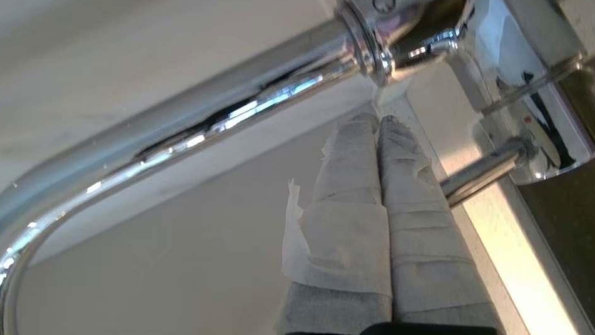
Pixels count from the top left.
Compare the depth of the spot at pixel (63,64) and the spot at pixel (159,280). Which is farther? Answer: That would be the spot at pixel (159,280).
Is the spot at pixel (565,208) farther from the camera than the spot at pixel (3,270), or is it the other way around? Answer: The spot at pixel (565,208) is deeper.
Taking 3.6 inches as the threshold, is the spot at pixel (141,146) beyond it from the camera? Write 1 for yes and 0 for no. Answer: 1
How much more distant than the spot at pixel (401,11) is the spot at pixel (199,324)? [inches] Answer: The spot at pixel (199,324) is 16.9 inches farther back.
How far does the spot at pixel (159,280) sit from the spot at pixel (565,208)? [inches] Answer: ~19.9 inches
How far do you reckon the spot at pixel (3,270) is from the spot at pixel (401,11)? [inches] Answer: That's roughly 6.8 inches.
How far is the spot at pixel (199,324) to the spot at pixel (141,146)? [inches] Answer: It comes to 18.7 inches.
